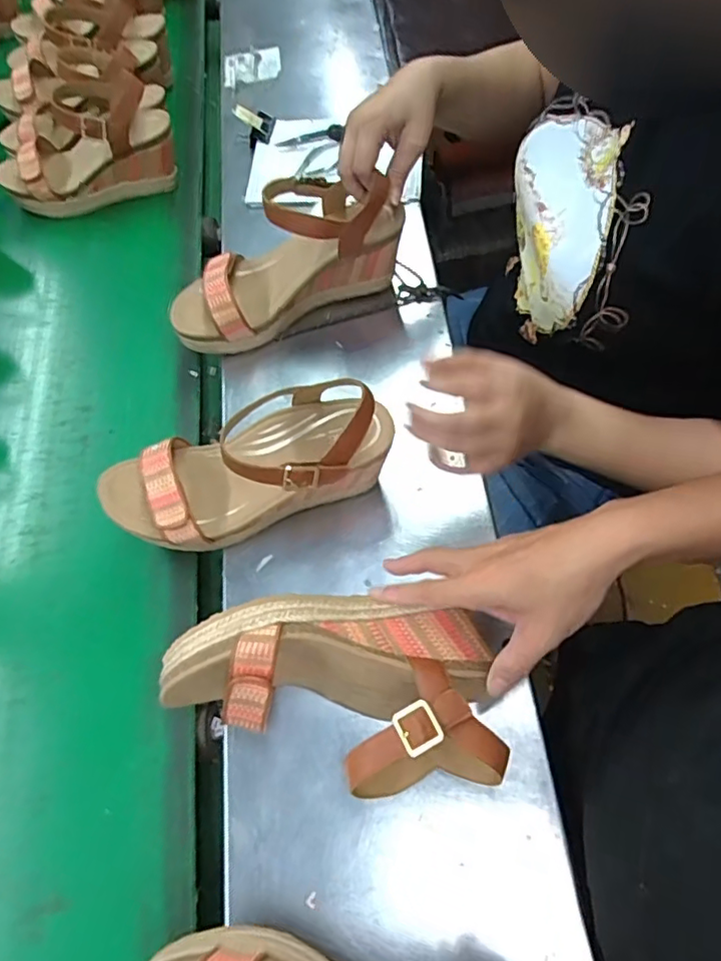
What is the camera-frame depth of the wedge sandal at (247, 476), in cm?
50.5
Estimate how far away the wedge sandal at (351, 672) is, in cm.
43.4
